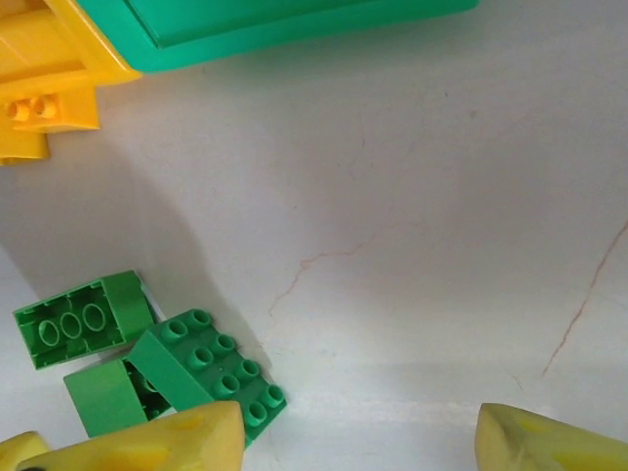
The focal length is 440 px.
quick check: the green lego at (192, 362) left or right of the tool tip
Left.

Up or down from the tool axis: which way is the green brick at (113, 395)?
Down.

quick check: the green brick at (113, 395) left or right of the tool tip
Left.

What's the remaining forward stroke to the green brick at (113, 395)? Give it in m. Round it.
Approx. 0.07 m.

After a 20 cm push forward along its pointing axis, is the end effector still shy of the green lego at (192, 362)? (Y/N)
N.

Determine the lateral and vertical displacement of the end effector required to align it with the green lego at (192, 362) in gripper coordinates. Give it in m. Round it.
Left: 0.07 m, down: 0.04 m.

